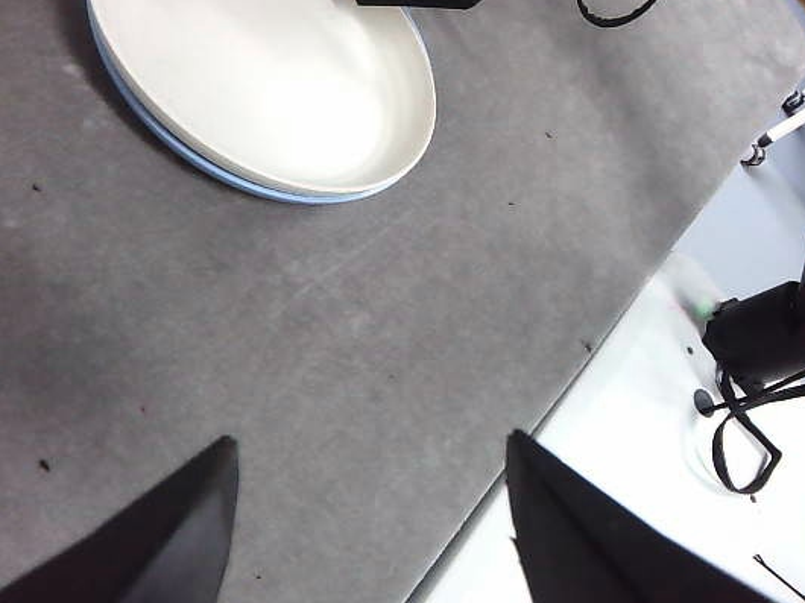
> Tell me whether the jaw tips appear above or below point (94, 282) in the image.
below
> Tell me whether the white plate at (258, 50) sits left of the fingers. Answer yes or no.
yes
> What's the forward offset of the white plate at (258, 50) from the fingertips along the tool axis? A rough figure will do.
about 31 centimetres
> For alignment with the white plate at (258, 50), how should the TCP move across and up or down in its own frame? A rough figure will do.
7 centimetres to the left, 6 centimetres up
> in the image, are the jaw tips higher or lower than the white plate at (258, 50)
lower
